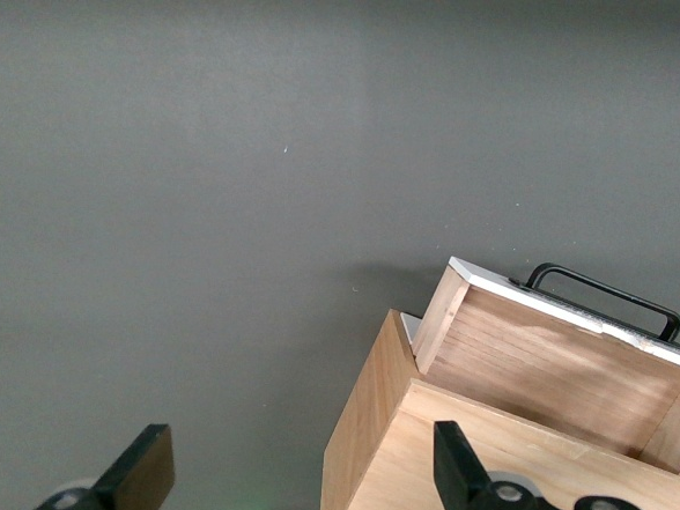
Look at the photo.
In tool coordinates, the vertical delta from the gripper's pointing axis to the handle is 51 millimeters up.
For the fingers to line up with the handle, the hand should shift 223 millimeters right.
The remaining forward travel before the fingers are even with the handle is 288 millimeters.
